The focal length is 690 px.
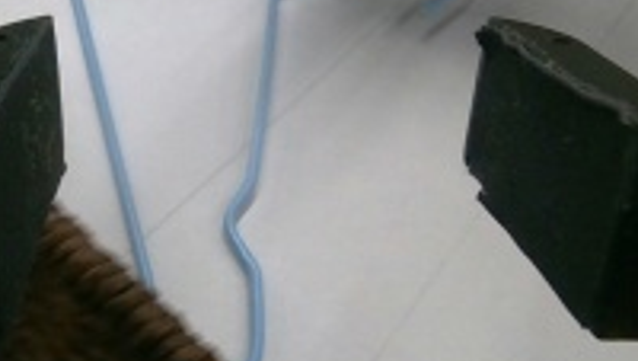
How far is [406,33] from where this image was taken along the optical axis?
35.5 centimetres

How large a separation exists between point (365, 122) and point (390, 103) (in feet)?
0.061

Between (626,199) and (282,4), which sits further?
(282,4)

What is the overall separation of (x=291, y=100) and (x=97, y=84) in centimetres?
8.7

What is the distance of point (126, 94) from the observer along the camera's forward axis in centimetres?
29.3

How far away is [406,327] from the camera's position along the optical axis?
0.862 feet

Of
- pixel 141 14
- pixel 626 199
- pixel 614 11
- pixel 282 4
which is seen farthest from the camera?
pixel 614 11

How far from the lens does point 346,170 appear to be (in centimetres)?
29.7

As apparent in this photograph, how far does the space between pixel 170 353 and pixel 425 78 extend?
0.810 ft

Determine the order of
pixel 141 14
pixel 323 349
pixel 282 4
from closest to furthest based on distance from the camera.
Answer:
pixel 323 349 → pixel 141 14 → pixel 282 4

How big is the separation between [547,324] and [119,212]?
0.547 feet

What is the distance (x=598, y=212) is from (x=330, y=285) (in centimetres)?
18.2

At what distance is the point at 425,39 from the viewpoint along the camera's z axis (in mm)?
356

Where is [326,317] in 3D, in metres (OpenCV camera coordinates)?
(0.002, 0.049, 0.257)

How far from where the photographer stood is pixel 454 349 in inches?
10.34

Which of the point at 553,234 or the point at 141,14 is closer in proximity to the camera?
the point at 553,234

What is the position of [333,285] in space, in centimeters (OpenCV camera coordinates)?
(0.4, 3.9, 26.5)

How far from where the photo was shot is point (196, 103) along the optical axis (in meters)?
0.299

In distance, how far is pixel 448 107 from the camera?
33.2cm

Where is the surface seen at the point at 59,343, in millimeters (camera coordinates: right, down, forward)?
(-58, 36, 151)

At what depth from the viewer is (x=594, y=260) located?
0.091 metres

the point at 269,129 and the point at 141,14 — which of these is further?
the point at 141,14

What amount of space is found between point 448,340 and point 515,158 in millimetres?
169
